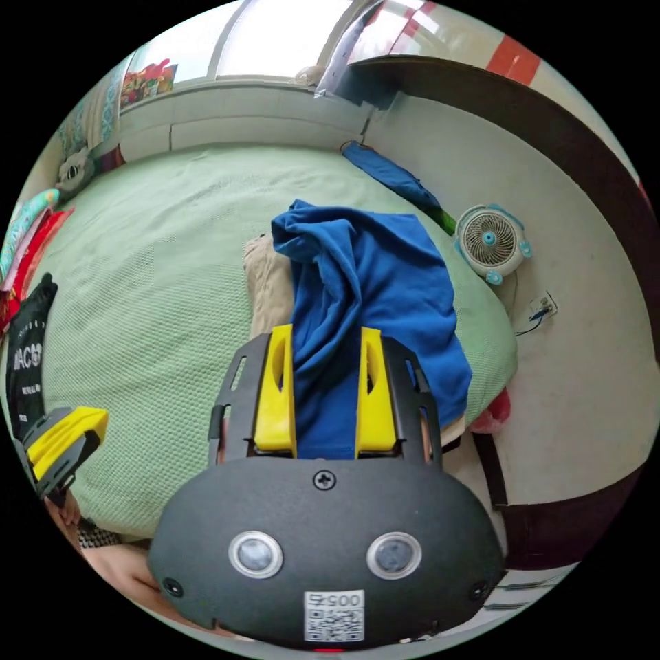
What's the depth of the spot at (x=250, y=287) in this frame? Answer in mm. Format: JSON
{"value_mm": 271}
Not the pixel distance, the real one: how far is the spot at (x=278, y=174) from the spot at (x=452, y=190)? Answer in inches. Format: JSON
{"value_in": 34}
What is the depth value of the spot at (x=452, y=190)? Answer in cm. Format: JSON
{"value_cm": 73}
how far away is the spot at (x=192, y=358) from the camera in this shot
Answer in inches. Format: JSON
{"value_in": 9}
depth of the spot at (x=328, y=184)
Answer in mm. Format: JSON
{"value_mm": 636}
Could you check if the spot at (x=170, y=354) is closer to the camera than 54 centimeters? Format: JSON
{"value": true}
